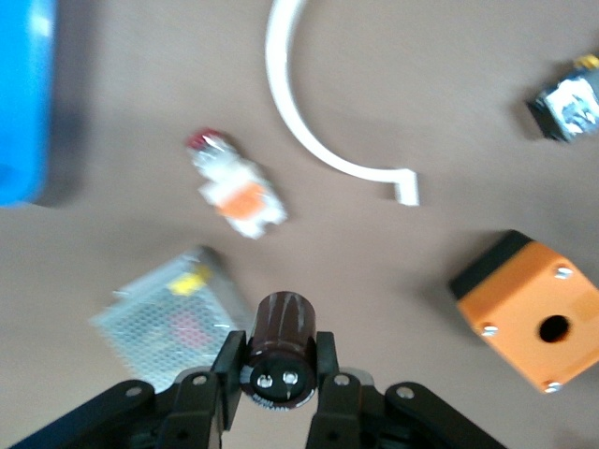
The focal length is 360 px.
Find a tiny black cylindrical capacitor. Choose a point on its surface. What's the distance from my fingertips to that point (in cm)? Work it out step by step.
Where the fingertips would meet: at (279, 365), depth ≈ 16.4 cm
Tiny black cylindrical capacitor: at (277, 376), depth ≈ 13.4 cm
Ahead = object depth - fingertip depth = 13.4 - 16.4 = -3.0 cm
Right of the fingertips ≈ 0.1 cm
Down from the fingertips ≈ -0.7 cm
Distance = √(ahead² + right² + down²) = √((-3.0)² + 0.1² + (-0.7)²) = 3.1 cm
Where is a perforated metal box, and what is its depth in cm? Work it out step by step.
Position in the image: (173, 317)
Edge pixels: (119, 355), (233, 285)
Apparent size = √((233 - 119)² + (355 - 285)²) = 134 px
Actual size ≈ 10.9 cm
Distance = focal length · actual size / apparent size = 360 · 10.9 / 134 = 29.3 cm
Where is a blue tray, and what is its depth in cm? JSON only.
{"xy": [25, 19], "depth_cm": 23.6}
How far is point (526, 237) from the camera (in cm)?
26.2
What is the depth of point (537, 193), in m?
0.27
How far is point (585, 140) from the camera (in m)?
0.26
